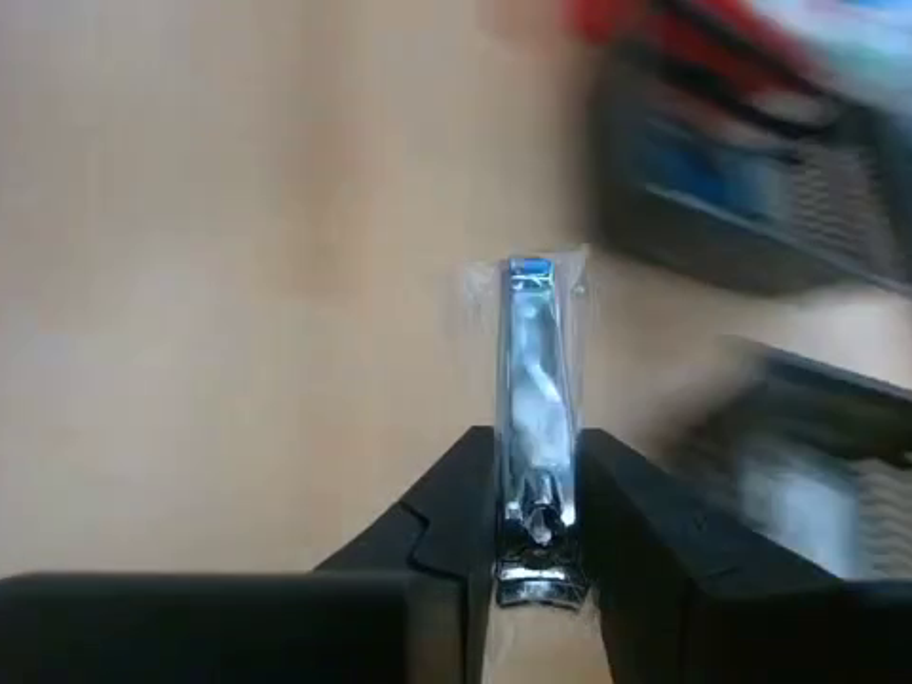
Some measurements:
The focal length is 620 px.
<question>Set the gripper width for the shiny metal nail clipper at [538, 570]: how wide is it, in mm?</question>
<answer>~12 millimetres</answer>
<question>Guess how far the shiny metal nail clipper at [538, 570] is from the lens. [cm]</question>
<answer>~9.0 centimetres</answer>
